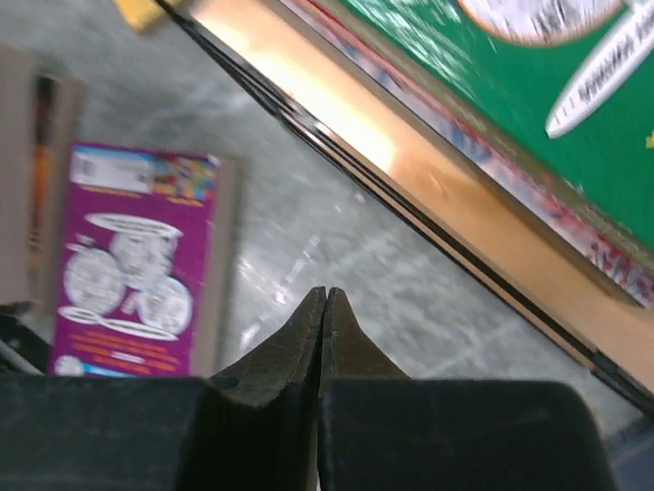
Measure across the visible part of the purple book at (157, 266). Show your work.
Physical span: about 13.0 cm
Opposite edges: (63, 257), (224, 274)
Apparent span = sqrt((224 - 63)^2 + (274 - 257)^2) = 162 px
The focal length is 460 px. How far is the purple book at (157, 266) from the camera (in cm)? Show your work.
Depth = focal length * physical span / apparent span = 460 * 13.0 / 162 = 36.9 cm
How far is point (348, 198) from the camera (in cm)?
34.7
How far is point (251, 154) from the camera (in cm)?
35.7
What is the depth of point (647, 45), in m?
0.10
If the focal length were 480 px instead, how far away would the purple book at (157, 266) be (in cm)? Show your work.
Depth = focal length * physical span / apparent span = 480 * 13.0 / 162 = 38.5 cm
